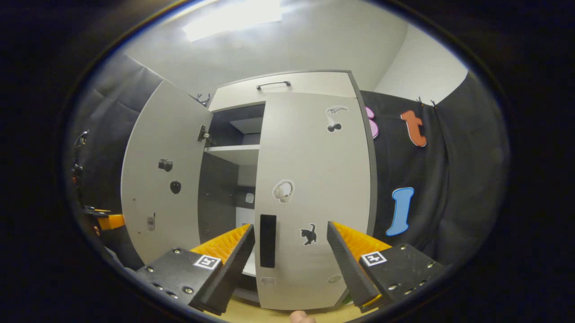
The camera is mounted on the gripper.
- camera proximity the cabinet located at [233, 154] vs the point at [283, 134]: the point at [283, 134]
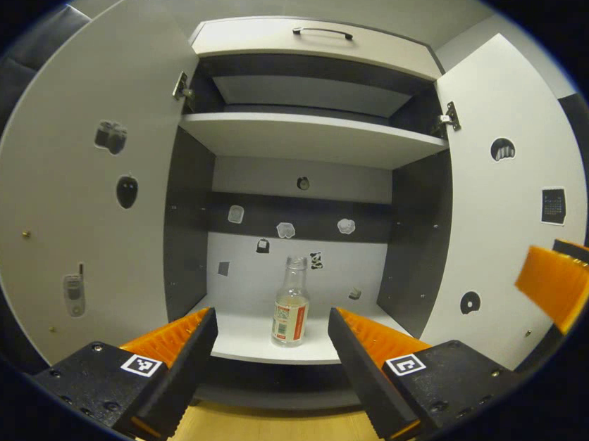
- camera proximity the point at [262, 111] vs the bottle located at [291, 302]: the bottle located at [291, 302]
